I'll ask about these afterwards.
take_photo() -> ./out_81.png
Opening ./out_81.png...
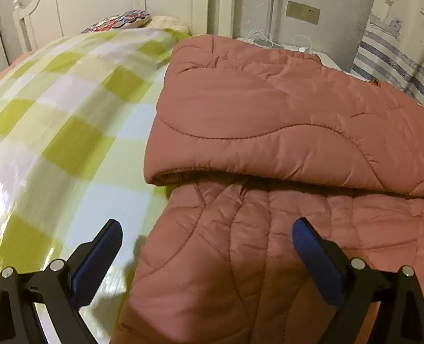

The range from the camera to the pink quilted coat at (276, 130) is 115 millimeters.
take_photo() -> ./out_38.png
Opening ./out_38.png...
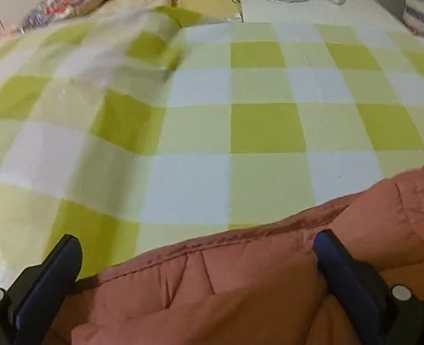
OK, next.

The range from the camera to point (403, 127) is 206 millimeters.
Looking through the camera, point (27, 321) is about 61 millimeters away.
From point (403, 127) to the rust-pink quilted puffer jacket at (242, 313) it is 219 millimeters.
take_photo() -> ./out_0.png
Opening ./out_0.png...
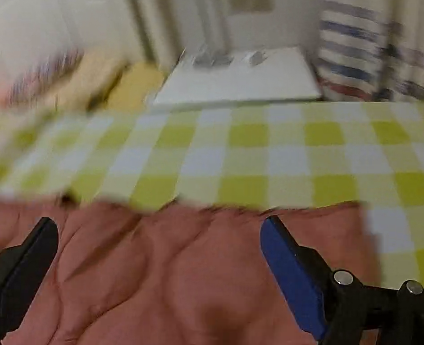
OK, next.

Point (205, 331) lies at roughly 217 millimeters from the camera.
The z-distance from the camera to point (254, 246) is 274 millimeters.
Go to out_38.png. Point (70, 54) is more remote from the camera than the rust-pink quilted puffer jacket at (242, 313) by 152 millimeters.
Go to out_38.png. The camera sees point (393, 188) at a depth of 122 millimeters.
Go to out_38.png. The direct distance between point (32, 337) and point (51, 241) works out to 96 millimeters.
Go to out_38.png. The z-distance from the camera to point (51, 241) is 146 millimeters.
